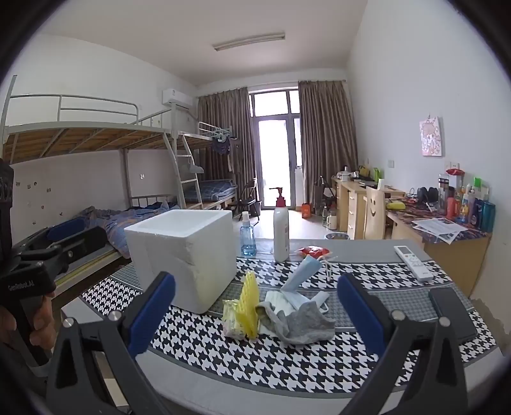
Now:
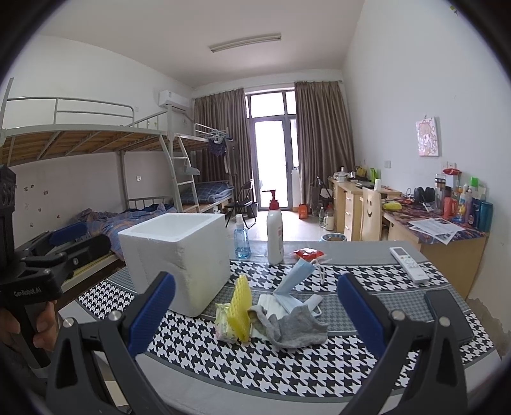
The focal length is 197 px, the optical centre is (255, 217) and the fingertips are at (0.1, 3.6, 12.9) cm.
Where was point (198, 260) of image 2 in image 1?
[206, 255]
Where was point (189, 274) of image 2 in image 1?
[198, 269]
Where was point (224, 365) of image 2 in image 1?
[232, 362]
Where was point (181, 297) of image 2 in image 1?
[188, 294]
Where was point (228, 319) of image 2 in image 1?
[237, 315]
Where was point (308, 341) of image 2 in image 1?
[316, 337]
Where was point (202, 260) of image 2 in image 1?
[210, 257]
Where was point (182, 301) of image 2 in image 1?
[188, 298]
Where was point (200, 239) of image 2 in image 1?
[209, 235]
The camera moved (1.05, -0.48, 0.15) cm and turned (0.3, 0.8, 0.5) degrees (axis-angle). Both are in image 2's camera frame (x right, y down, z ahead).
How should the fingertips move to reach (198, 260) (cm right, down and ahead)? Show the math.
In image 1: (206, 255)
Lens distortion: small
With the camera's turn undone = (206, 255) rotated by (-0.3, -0.8, -0.5) degrees = (203, 257)
Shift in x = 203 - 198 = 5 px, too small to triangulate
Depth by eye: about 33.5 cm
Right of the camera: about -10.2 cm
Down from the camera: about 7.6 cm
From the fingertips = (right, down, depth) - fingertips = (-10.2, 7.6, 33.5) - (0.1, 3.6, 12.9) = (-10.3, 4.0, 20.6) cm
Would the fingertips close on that exact spot? no
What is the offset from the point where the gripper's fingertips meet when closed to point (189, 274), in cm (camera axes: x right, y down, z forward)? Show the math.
In image 1: (198, 269)
Lens distortion: small
With the camera's turn undone = (198, 269) rotated by (-0.3, -0.8, -0.5) degrees = (195, 271)
Shift in x = 195 - 189 = 6 px, too small to triangulate
Depth by eye: about 30.9 cm
Right of the camera: about -11.1 cm
Down from the camera: about 9.5 cm
From the fingertips = (right, down, depth) - fingertips = (-11.1, 9.5, 30.9) - (0.1, 3.6, 12.9) = (-11.2, 5.9, 18.0) cm
Would the fingertips close on that exact spot? no
